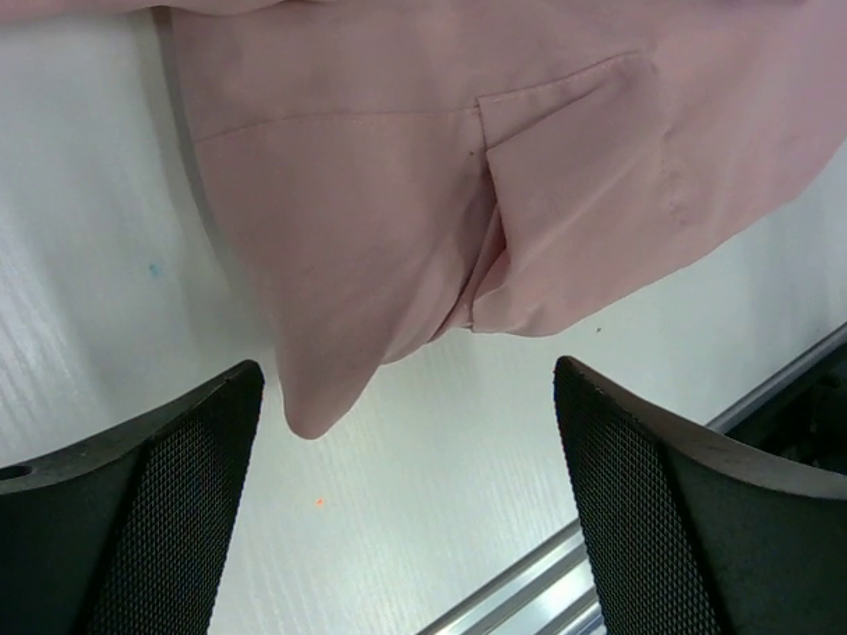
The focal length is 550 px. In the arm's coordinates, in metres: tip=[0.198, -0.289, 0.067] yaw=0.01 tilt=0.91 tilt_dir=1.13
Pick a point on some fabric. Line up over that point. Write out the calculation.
Fabric: at (310, 405)
Going straight down, the gripper lands at: (371, 359)
Offset right in the picture ≈ -0.017 m
Offset up in the picture ≈ -0.014 m
Picture right, in the arm's axes = (cos(yaw), sin(yaw)) = (cos(0.01), sin(0.01)) = (1.000, 0.010)
Picture up, in the arm's axes = (-sin(yaw), cos(yaw)) = (-0.010, 1.000)
Move = offset right × picture right + offset up × picture up = -0.017 × (1.000, 0.010) + (-0.014) × (-0.010, 1.000) = (-0.017, -0.014) m
Target = tip + move = (0.198, -0.289) + (-0.017, -0.014) = (0.181, -0.303) m
Distance to move = √((-0.017)² + (-0.014)²) = 0.022 m
Lined up before the move (within 0.02 m)? 0.022 ≥ 0.02, so no
